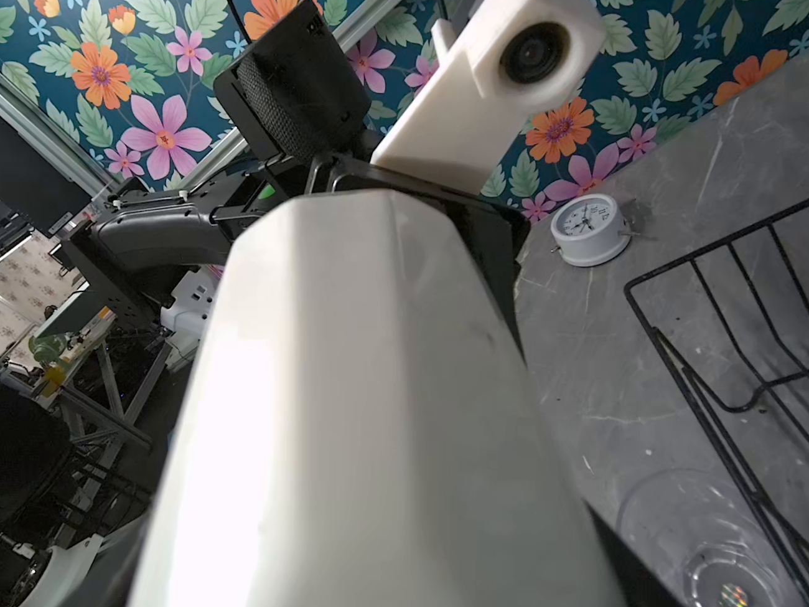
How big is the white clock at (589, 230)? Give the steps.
True span: about 9.1 cm
Opposite edges: (575, 198), (603, 262)
Span in the image = sqrt((603 - 575)^2 + (262 - 198)^2) = 70 px
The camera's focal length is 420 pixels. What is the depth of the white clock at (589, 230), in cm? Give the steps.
Distance from the camera = focal length * true span / span in the image = 420 * 9.1 / 70 = 54.6 cm
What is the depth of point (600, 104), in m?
0.652
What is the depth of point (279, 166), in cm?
24.9
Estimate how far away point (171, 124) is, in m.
0.678
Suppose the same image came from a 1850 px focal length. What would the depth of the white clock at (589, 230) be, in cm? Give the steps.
Distance from the camera = focal length * true span / span in the image = 1850 * 9.1 / 70 = 240.5 cm
